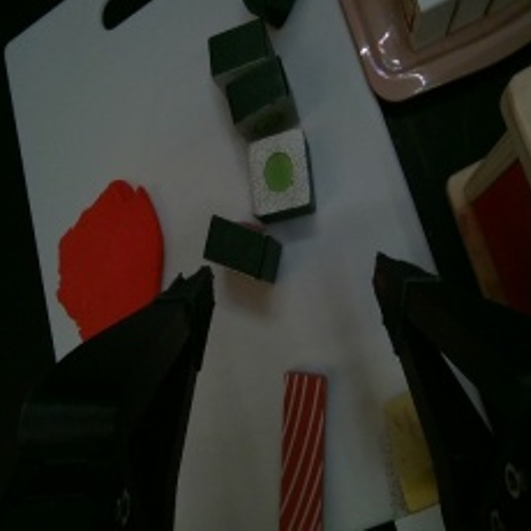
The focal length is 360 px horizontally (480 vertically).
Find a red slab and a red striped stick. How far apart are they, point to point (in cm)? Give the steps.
Red slab: pixel (109, 252), depth ≈ 25.3 cm
Red striped stick: pixel (301, 430), depth ≈ 20.8 cm
Difference across the image ≈ 15.1 cm
Depth difference = 25.3 − 20.8 = 4.5 cm
Straight-line distance = √(difference across the image² + depth difference²) = √(15.1² + 4.5²) = 15.8 cm
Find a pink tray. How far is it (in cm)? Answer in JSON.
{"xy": [419, 56], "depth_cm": 22.0}
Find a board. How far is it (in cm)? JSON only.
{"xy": [141, 79], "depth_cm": 27.1}
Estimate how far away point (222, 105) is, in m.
0.252
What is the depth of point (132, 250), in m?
0.249
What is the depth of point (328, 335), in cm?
21.6
